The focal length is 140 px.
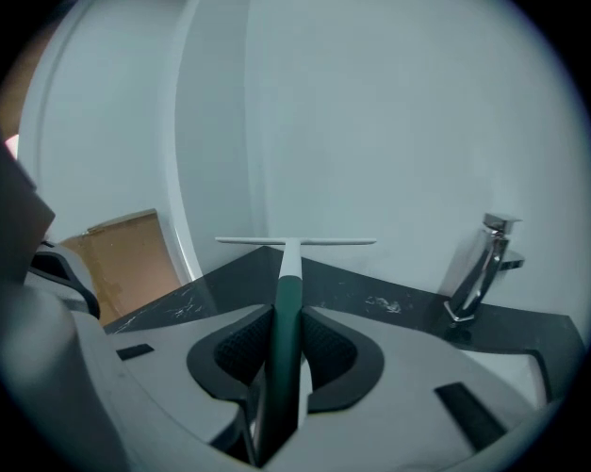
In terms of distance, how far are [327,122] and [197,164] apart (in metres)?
0.297

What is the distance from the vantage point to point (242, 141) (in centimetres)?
34.0

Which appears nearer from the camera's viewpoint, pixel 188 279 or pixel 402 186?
pixel 402 186

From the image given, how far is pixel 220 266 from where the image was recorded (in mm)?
369

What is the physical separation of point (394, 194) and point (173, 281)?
869 millimetres

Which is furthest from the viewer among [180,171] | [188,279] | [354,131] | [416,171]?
[188,279]

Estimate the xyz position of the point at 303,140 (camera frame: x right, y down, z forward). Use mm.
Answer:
(18, -195, 260)

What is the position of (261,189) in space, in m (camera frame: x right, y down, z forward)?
(-0.093, -0.127, 0.375)

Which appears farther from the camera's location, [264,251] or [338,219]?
[264,251]

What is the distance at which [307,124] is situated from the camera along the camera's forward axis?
24.3cm

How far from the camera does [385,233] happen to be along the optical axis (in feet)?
0.767

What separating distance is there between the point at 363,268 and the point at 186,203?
420 mm

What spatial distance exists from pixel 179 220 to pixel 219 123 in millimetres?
283

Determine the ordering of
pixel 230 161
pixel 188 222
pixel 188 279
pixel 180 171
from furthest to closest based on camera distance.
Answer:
pixel 188 279 → pixel 230 161 → pixel 188 222 → pixel 180 171

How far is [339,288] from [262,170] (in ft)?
1.094

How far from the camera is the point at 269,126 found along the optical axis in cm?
29.1

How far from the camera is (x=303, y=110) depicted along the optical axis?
0.234 m

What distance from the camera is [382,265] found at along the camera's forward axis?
0.831 ft

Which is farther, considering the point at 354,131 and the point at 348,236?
the point at 348,236

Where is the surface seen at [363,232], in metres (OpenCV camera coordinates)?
(0.130, -0.007, 0.258)

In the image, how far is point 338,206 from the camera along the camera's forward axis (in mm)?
271

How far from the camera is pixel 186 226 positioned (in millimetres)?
303

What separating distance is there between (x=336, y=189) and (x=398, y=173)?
114 millimetres
